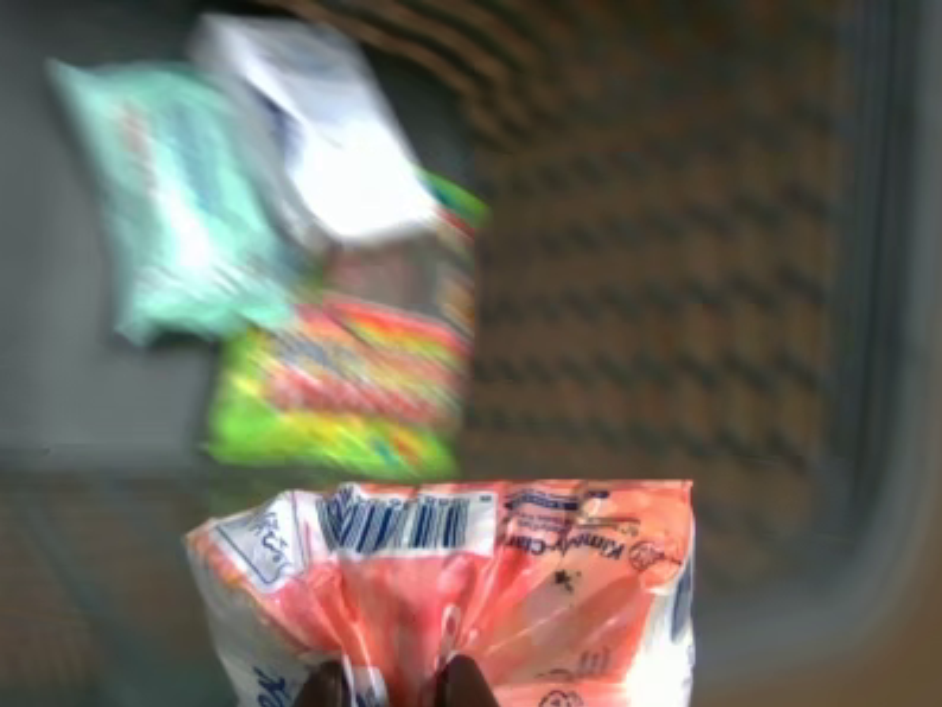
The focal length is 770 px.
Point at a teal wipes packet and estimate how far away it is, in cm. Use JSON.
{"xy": [205, 262], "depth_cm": 35.1}
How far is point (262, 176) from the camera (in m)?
0.356
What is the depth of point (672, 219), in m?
0.365
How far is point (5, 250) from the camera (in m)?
0.331
